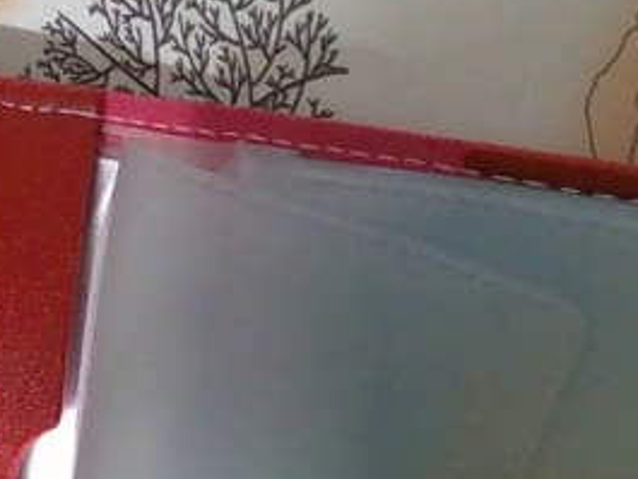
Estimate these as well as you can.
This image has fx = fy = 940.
pixel (213,388) observed depth (inches): 4
pixel (266,63) range from camera (inches): 4
pixel (453,39) depth from viewpoint (inches): 4
